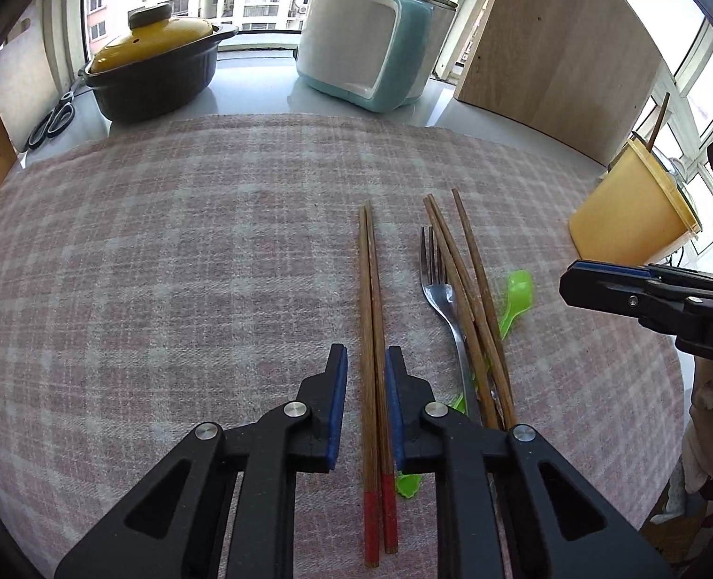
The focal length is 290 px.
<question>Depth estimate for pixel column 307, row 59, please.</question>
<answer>24.3 cm</answer>
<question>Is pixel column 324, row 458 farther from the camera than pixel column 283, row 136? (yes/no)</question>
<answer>no</answer>
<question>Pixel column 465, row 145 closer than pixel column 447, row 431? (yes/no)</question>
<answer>no</answer>
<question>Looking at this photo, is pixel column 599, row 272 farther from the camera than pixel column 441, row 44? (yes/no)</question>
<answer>no</answer>
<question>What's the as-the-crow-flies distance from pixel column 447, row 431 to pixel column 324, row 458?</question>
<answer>3.3 cm</answer>
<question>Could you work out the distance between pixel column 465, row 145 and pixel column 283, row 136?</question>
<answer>19.9 cm</answer>
